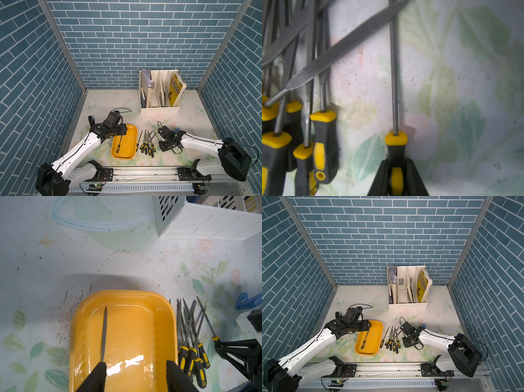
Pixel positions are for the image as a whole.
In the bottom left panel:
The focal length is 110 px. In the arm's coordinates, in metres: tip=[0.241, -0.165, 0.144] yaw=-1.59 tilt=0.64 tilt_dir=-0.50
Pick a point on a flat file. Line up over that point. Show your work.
Flat file: pixel (104, 332)
Spot straight below the gripper: (113, 334)
Offset right in the image ≈ -0.018 m
Offset up in the image ≈ 0.006 m
Image right, in the arm's axes = (cos(yaw), sin(yaw)) = (cos(-1.59), sin(-1.59)) = (-0.019, -1.000)
Image up, in the arm's axes = (-sin(yaw), cos(yaw)) = (1.000, -0.019)
Move = offset right × image right + offset up × image up = -0.018 × (-0.019, -1.000) + 0.006 × (1.000, -0.019) = (0.006, 0.018) m
Target = tip + move = (0.241, -0.165) + (0.006, 0.018) = (0.247, -0.147) m
Distance to move = √(0.006² + 0.018²) = 0.019 m
Lined up before the move (within 0.02 m)? 0.019 < 0.02, so yes
